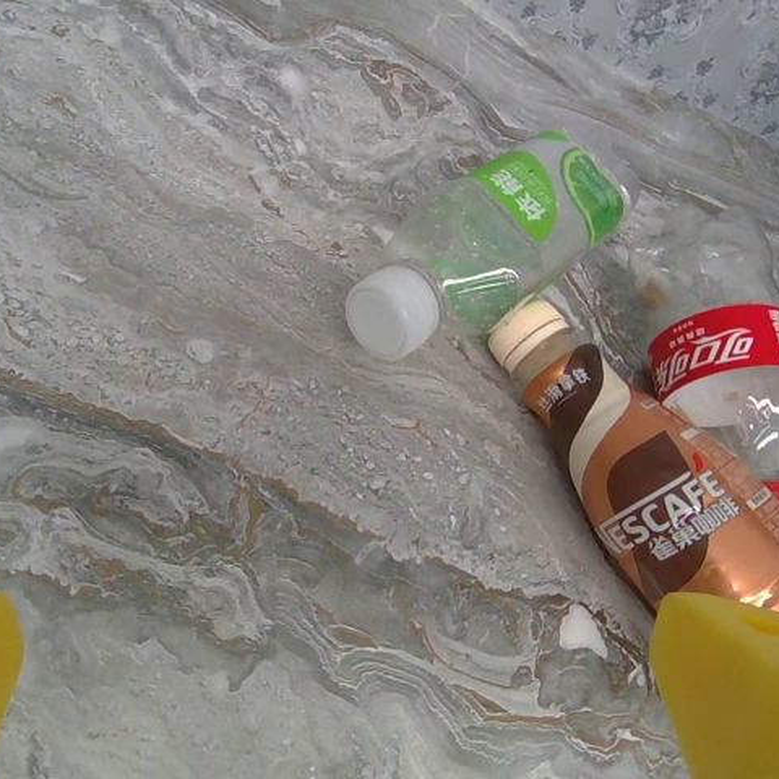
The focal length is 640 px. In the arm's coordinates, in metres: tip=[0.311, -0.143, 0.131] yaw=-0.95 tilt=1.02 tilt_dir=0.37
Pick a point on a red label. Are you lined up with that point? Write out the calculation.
Red label: at (732, 349)
Where the gripper would land if it went straight down: (190, 694)
Gap right in the picture: about 0.204 m
Gap up in the picture: about 0.133 m
Picture right, in the arm's axes = (cos(yaw), sin(yaw)) = (cos(-0.95), sin(-0.95)) = (0.582, -0.813)
Picture up, in the arm's axes = (-sin(yaw), cos(yaw)) = (0.813, 0.582)
Move = gap right * picture right + gap up * picture up = 0.204 * (0.582, -0.813) + 0.133 * (0.813, 0.582) = (0.227, -0.088) m
New position = tip + move = (0.311, -0.143) + (0.227, -0.088) = (0.538, -0.231) m
Distance to move = sqrt(0.227^2 + (-0.088)^2) = 0.243 m
Lined up (within 0.02 m)? 0.243 >= 0.02, so no
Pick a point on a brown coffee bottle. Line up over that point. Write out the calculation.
Brown coffee bottle: at (643, 487)
Where the gripper would land if it went straight down: (190, 694)
Gap right in the picture: about 0.147 m
Gap up in the picture: about 0.068 m
Picture right, in the arm's axes = (cos(yaw), sin(yaw)) = (cos(-0.95), sin(-0.95)) = (0.582, -0.813)
Picture up, in the arm's axes = (-sin(yaw), cos(yaw)) = (0.813, 0.582)
Move = gap right * picture right + gap up * picture up = 0.147 * (0.582, -0.813) + 0.068 * (0.813, 0.582) = (0.141, -0.080) m
New position = tip + move = (0.311, -0.143) + (0.141, -0.080) = (0.452, -0.223) m
Distance to move = sqrt(0.141^2 + (-0.080)^2) = 0.162 m
Lined up already (within 0.02 m)? 0.162 >= 0.02, so no
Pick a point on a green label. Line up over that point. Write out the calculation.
Green label: at (533, 195)
Where the gripper would land if it went straight down: (190, 694)
Gap right in the picture: about 0.106 m
Gap up in the picture: about 0.181 m
Picture right, in the arm's axes = (cos(yaw), sin(yaw)) = (cos(-0.95), sin(-0.95)) = (0.582, -0.813)
Picture up, in the arm's axes = (-sin(yaw), cos(yaw)) = (0.813, 0.582)
Move = gap right * picture right + gap up * picture up = 0.106 * (0.582, -0.813) + 0.181 * (0.813, 0.582) = (0.209, 0.019) m
New position = tip + move = (0.311, -0.143) + (0.209, 0.019) = (0.520, -0.124) m
Distance to move = sqrt(0.209^2 + 0.019^2) = 0.210 m
Lined up already (within 0.02 m)? 0.210 >= 0.02, so no
